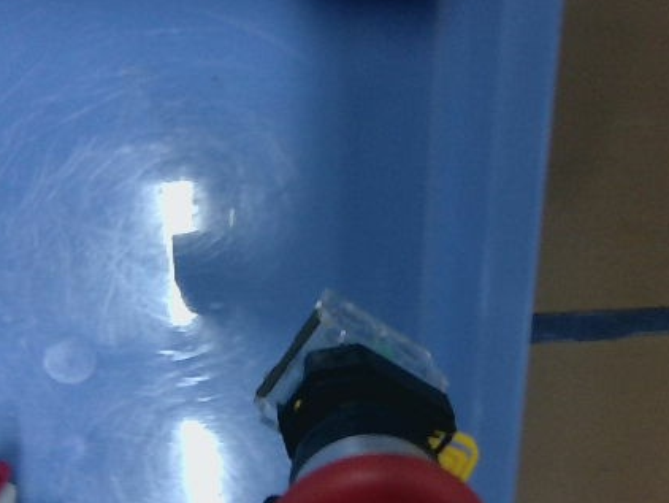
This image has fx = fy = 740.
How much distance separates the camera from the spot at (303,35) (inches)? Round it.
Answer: Depth: 8 in.
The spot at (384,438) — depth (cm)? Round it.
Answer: The camera is 13 cm from the spot at (384,438).
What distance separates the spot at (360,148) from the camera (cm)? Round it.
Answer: The spot at (360,148) sits about 22 cm away.
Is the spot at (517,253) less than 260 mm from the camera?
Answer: Yes.
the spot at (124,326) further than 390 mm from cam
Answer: No.
